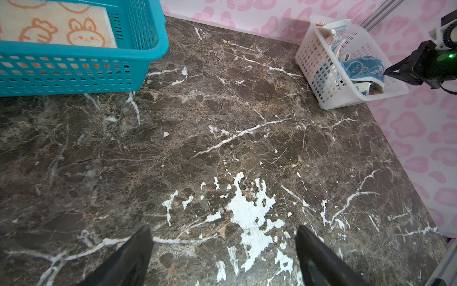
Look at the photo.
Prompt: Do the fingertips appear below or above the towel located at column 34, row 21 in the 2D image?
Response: below

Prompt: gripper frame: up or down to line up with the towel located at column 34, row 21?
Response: up

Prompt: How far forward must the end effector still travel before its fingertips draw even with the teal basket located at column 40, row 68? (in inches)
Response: roughly 5.2 in

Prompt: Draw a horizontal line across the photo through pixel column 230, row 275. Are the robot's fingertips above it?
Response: yes

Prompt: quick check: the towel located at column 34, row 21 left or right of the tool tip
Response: left

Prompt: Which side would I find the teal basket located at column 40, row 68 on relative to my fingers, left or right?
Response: left

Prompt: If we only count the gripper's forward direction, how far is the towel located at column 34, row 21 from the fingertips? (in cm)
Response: roughly 23.1 cm

